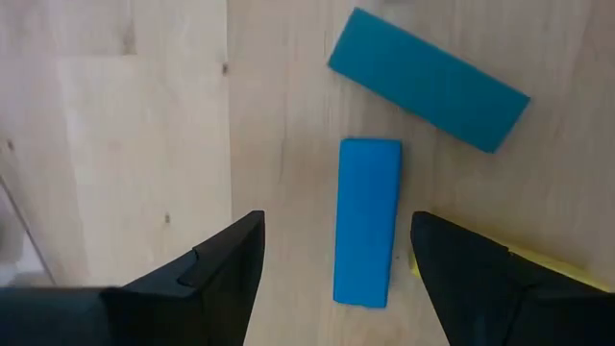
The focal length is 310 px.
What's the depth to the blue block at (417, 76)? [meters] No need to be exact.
0.12 m
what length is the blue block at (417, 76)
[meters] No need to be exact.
0.07 m
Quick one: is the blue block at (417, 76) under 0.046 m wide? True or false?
True
